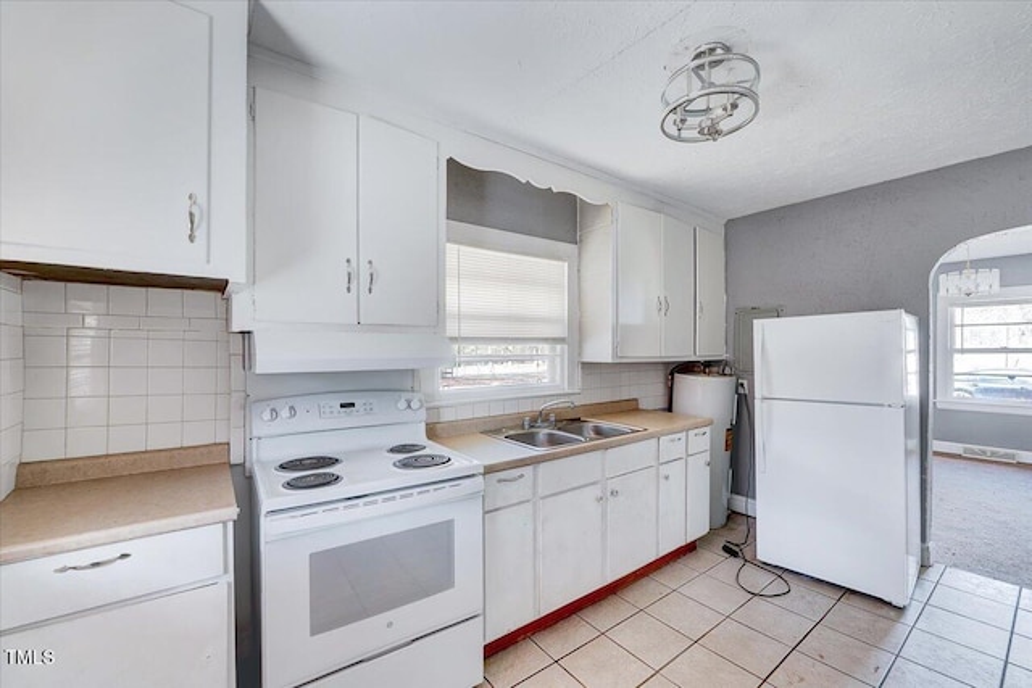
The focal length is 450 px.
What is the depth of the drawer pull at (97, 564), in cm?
114.5
